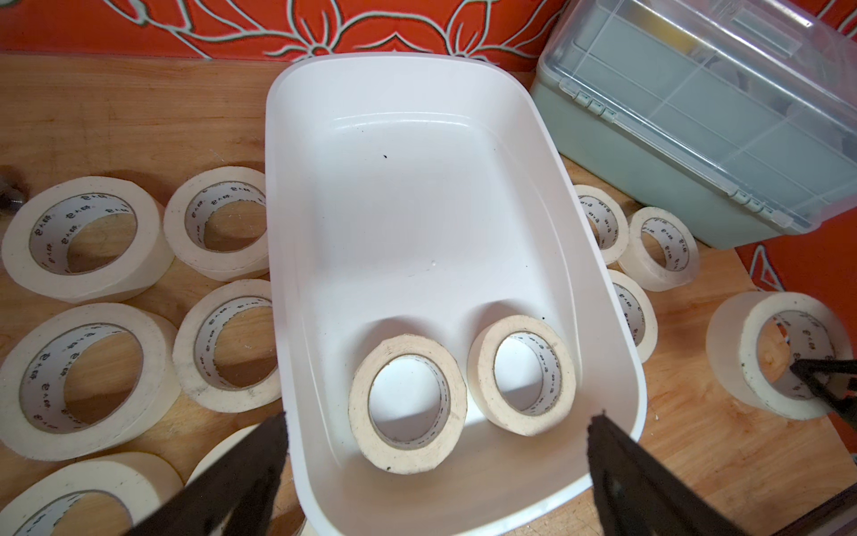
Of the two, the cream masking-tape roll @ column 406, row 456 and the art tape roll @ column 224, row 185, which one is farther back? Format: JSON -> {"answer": "art tape roll"}
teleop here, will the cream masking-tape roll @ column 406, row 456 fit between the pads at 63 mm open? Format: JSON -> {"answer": false}
